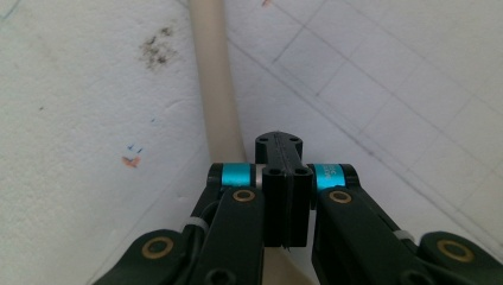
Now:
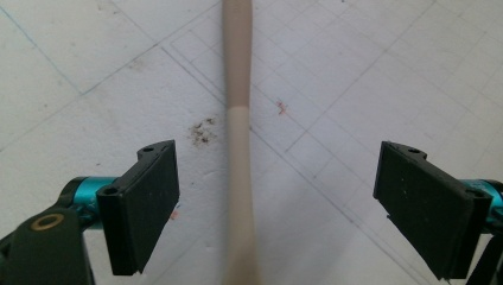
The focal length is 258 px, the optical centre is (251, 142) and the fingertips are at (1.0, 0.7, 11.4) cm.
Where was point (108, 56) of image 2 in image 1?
out of view
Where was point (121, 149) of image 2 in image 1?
[63, 85]
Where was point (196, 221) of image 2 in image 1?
[162, 167]
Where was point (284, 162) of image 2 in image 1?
[272, 77]
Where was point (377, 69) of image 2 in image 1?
out of view
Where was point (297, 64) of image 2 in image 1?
out of view
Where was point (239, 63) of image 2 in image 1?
out of view
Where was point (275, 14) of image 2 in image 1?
out of view
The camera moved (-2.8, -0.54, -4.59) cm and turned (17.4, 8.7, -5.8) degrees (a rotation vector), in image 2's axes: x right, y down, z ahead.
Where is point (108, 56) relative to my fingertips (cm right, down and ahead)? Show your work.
Same point in image 1: out of view, so can't triangulate
Depth by eye ≈ 18.6 cm
Right of the camera = (x - centre x) * depth / focal length = (108 - 251) * 18.6 / 258 = -10.3 cm
Down from the camera = (y - centre y) * depth / focal length = (56 - 142) * 18.6 / 258 = -6.2 cm
From the fingertips = (right, down, depth) - fingertips = (-10.3, -6.2, 18.6) - (1.0, 0.7, 11.4) = (-11.3, -6.9, 7.2) cm
Between the fingers? no
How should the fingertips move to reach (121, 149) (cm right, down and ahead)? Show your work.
Same point in image 1: (63, 85)
Lens distortion: small
With the camera's turn undone = (63, 85) rotated by (-17.4, -8.7, 5.8) degrees = (7, 140)
Disparity in x = 7 - 121 = -114 px
Pixels from centre = 7 - 251 = -244 px
Depth = (focal length * move right - pixels from centre * move ahead) / disparity = (258 * (-2.8) - (-244) * (-4.59)) / (-114) = (-722.4 - 1119.96) / (-114) = -1842.36 / (-114) = 16.2 cm
Right of the camera = (x - centre x) * depth / focal length = (121 - 251) * 16.2 / 258 = -8.2 cm
Down from the camera = (y - centre y) * depth / focal length = (149 - 142) * 16.2 / 258 = 0.4 cm
From the fingertips = (right, down, depth) - fingertips = (-8.2, 0.4, 16.2) - (1.0, 0.7, 11.4) = (-9.2, -0.3, 4.8) cm
Between the fingers? no
